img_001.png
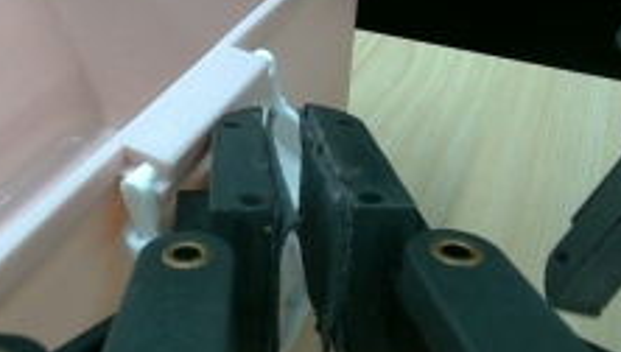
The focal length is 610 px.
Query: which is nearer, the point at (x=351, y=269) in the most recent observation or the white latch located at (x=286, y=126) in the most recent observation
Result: the point at (x=351, y=269) in the most recent observation
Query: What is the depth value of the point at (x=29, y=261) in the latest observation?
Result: 7.2cm
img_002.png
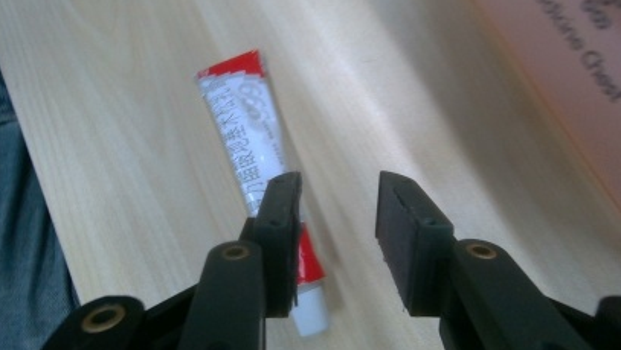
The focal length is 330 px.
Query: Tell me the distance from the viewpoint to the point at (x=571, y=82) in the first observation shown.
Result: 32.8cm
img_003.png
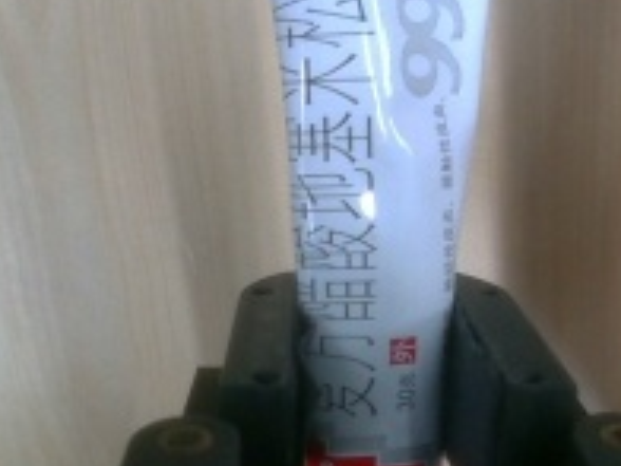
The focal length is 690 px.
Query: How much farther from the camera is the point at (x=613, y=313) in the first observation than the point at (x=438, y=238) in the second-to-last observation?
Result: 16.0cm
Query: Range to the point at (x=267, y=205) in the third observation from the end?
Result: 7.5cm
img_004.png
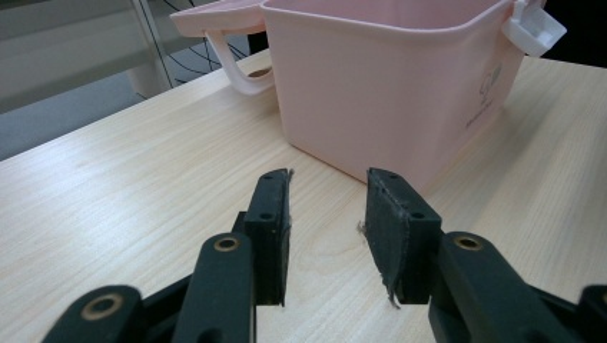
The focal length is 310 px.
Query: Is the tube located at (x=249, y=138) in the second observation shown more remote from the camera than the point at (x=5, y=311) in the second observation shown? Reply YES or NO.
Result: NO
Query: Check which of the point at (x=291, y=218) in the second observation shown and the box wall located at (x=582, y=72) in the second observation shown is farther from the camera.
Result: the box wall located at (x=582, y=72) in the second observation shown
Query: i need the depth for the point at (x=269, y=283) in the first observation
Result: 7.7cm
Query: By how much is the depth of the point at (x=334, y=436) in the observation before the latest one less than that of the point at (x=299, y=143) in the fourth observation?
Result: 20.3cm
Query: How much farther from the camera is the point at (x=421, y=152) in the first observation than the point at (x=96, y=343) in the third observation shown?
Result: 8.0cm
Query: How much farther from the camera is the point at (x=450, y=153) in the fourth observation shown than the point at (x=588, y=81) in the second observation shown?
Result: 13.3cm
